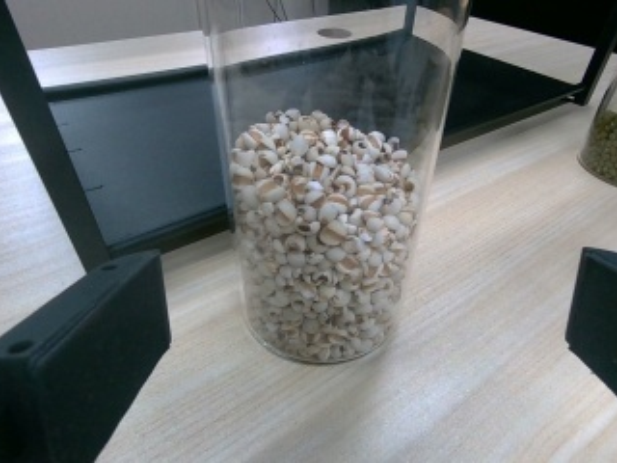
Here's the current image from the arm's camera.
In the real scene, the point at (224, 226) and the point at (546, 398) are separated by 15.4 cm, point to point.
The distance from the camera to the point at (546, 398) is 13.9 cm.
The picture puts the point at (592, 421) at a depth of 13.2 cm.
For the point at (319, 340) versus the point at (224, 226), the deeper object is the point at (224, 226).
